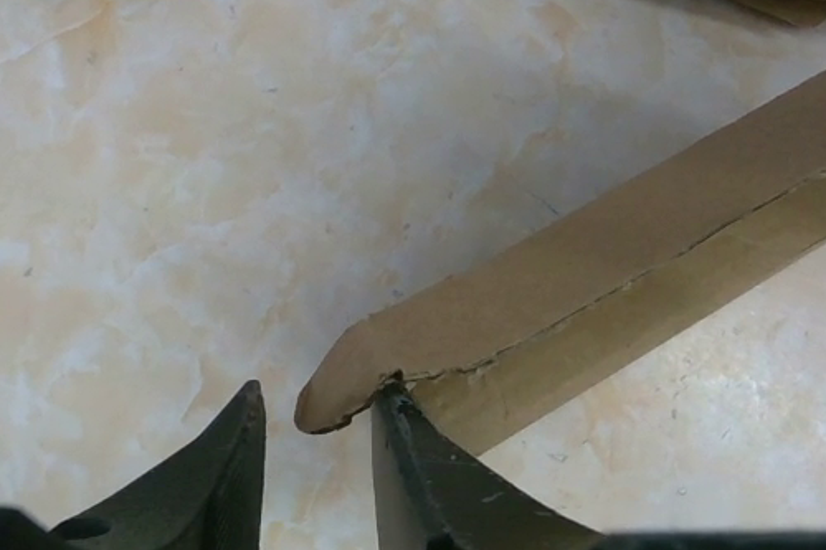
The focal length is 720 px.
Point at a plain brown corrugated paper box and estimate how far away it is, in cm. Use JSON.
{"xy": [522, 331], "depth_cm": 13.7}
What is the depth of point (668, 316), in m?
0.146
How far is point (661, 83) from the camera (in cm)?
29.7
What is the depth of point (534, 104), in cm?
29.9
